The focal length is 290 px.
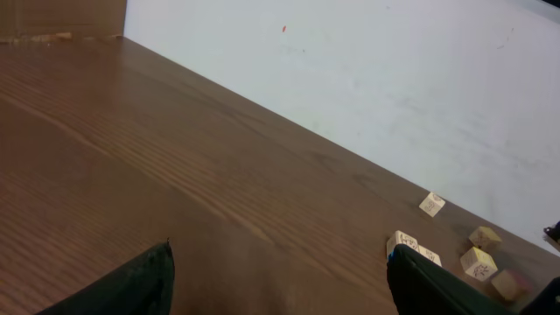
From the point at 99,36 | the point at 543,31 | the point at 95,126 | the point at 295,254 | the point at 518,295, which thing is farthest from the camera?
the point at 99,36

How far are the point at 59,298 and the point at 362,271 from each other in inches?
11.72

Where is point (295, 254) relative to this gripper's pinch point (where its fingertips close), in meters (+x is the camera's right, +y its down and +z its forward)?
(0.016, 0.077, 0.233)

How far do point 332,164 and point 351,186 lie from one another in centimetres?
6.1

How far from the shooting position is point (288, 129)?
1.941 ft

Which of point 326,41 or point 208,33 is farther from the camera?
point 208,33

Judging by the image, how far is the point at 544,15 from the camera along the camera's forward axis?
1.453 feet

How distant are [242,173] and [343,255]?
176 mm

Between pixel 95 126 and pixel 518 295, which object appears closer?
pixel 95 126

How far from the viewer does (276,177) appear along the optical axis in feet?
1.44

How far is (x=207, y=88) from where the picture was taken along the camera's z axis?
0.60 meters

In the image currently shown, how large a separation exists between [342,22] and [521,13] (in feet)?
0.92

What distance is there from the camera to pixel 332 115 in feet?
1.96

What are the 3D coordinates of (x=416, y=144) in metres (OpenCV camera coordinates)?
(0.271, -0.027, 0.574)

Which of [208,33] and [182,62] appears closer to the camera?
[208,33]

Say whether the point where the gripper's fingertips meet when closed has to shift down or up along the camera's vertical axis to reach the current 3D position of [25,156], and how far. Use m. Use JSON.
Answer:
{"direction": "up", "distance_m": 0.036}

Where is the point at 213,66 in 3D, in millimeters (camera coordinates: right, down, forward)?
(-150, -203, 625)

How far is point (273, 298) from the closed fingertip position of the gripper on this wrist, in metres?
0.20

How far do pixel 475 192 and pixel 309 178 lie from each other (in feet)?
1.22

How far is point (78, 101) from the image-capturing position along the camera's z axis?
1.324 ft

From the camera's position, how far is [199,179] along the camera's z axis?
0.37 meters

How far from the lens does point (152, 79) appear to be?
54.6 cm

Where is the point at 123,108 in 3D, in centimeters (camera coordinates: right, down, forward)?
(-24.2, -7.7, 43.2)

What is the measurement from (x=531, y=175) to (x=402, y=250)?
2.067ft

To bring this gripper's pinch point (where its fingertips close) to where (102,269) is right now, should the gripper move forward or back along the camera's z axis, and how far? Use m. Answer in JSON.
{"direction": "forward", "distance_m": 0.140}

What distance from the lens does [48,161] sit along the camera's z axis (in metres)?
0.30

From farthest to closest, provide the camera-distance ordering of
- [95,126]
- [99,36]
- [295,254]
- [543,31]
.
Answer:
[99,36], [543,31], [95,126], [295,254]
